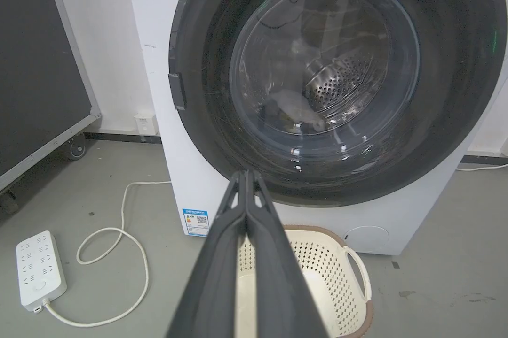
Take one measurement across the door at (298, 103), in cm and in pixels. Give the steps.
Real size ≈ 48.6 cm
Edges: (174, 103), (487, 103)
Size in the image = 487 - 174 = 313 px
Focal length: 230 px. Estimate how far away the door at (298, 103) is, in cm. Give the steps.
Depth = focal length * real size / size in the image = 230 * 48.6 / 313 = 35.7 cm
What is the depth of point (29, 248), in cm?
64.7
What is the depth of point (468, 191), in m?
0.864
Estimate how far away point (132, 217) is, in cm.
78.4
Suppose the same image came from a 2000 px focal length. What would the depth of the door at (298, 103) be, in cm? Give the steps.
Depth = focal length * real size / size in the image = 2000 * 48.6 / 313 = 310.5 cm
